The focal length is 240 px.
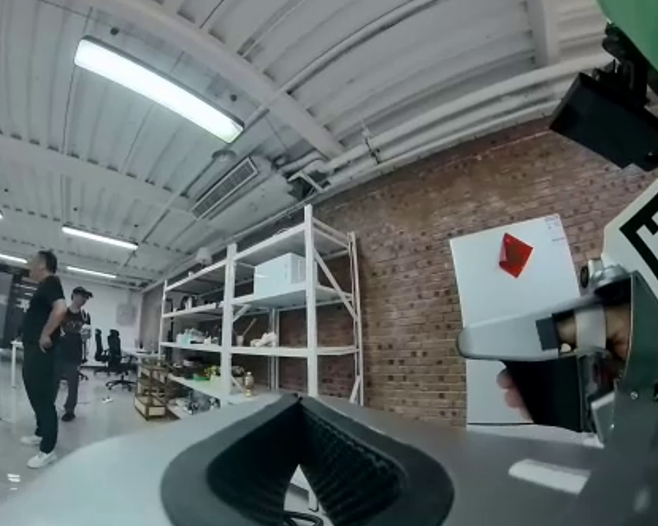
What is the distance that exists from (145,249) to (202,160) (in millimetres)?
2904

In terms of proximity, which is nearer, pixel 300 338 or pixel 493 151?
pixel 493 151

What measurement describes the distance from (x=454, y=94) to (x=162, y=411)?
4739 millimetres

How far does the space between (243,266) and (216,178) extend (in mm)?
1165

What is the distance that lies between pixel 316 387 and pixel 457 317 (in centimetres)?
106.6

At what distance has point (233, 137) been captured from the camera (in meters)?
1.583

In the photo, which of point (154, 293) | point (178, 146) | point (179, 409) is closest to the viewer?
point (178, 146)

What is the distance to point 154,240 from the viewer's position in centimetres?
386.6

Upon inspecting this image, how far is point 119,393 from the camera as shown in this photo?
292.9 cm

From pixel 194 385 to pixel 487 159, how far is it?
3451 millimetres

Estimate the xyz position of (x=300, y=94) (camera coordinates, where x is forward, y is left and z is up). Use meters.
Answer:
(1.738, 0.194, 1.381)

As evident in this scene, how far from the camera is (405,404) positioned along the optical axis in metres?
1.592

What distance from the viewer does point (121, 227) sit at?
126.87 inches

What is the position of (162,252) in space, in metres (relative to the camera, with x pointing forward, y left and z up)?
(4.186, 3.375, 0.257)

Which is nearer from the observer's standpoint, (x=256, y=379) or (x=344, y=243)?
(x=344, y=243)

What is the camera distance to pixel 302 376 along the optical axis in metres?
2.145

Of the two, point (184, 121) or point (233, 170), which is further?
point (233, 170)

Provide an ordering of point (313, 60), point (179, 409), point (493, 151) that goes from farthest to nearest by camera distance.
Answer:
point (179, 409) → point (493, 151) → point (313, 60)

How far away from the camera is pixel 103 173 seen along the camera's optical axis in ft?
6.339

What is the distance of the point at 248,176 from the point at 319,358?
187.1 cm

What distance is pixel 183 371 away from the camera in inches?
94.65

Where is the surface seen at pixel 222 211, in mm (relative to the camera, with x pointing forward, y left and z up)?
(2665, 1256, 637)

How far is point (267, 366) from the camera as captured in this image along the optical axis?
2395mm
